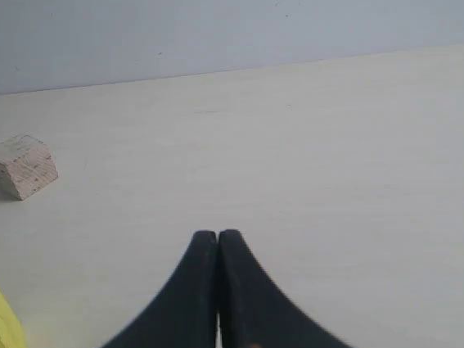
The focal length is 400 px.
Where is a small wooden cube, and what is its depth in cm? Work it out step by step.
Position in the image: (23, 166)
Endpoints: (9, 139), (35, 192)
Size in the image = √((35 - 9)² + (192 - 139)²) = 59 px
Actual size ≈ 6.6 cm
Distance from the camera = focal length × actual size / size in the image = 400 × 6.6 / 59 = 44.7 cm
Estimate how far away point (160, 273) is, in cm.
34.1
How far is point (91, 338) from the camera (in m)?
0.298
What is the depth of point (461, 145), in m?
0.448
